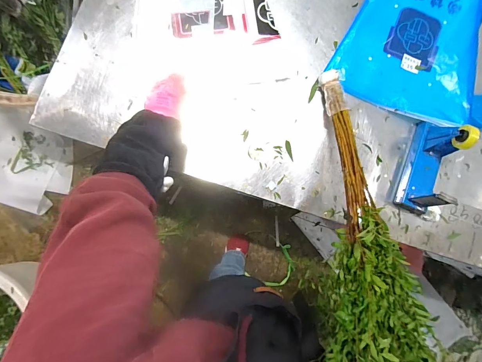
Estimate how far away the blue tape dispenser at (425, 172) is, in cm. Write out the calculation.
Opposite edges: (448, 127), (414, 213)
Actual size ≈ 19.3 cm
Apparent size = √((448 − 414)² + (213 − 127)²) = 92 px
Focal length ≈ 290 px
Depth = focal length × actual size / apparent size = 290 × 19.3 / 92 = 60.8 cm
